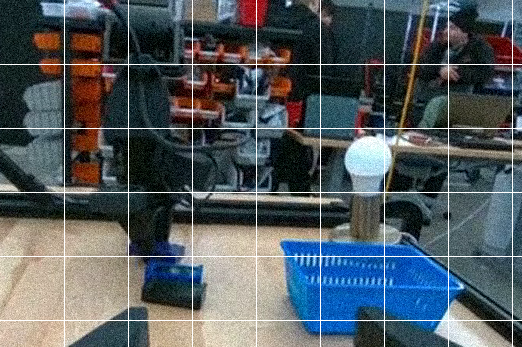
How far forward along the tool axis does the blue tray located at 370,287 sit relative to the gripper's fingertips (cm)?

31.8 cm

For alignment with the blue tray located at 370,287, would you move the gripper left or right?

Right

